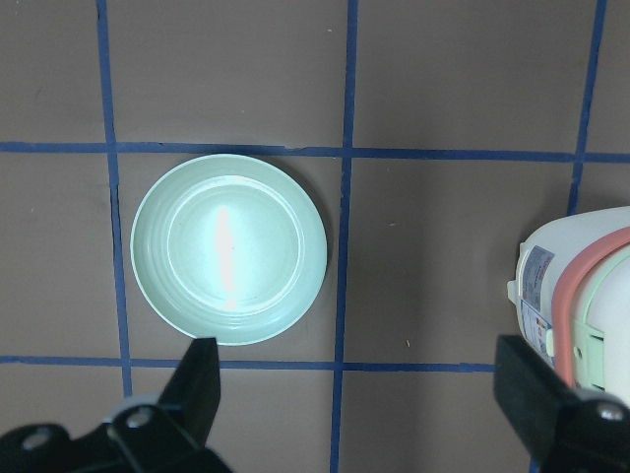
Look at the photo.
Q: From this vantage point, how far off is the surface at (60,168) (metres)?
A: roughly 0.474 m
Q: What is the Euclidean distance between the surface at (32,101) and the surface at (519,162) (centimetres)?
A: roughly 50.6 cm
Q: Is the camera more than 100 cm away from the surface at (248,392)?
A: no
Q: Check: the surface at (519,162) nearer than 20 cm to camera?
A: no
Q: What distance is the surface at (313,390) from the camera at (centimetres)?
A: roughly 51.0 cm
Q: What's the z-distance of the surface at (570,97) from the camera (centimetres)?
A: roughly 46.7 cm
